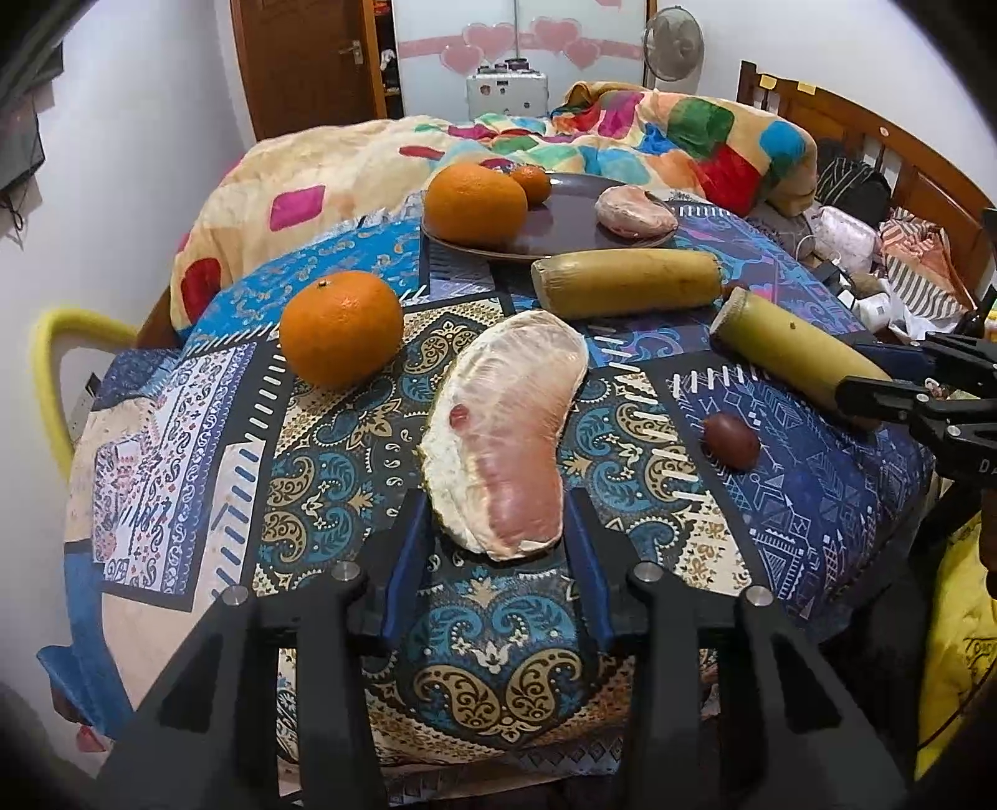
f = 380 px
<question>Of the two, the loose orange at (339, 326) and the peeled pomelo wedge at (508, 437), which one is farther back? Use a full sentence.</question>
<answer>As for the loose orange at (339, 326) and the peeled pomelo wedge at (508, 437), the farther away is the loose orange.</answer>
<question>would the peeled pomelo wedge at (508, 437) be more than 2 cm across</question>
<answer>Yes</answer>
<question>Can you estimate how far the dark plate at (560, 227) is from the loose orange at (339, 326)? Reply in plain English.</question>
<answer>Straight-line distance, the loose orange at (339, 326) to the dark plate at (560, 227): 19.0 cm.</answer>
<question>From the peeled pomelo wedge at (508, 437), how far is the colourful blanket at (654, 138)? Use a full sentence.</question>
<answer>The 3D distance between the peeled pomelo wedge at (508, 437) and the colourful blanket at (654, 138) comes to 80.2 cm.</answer>
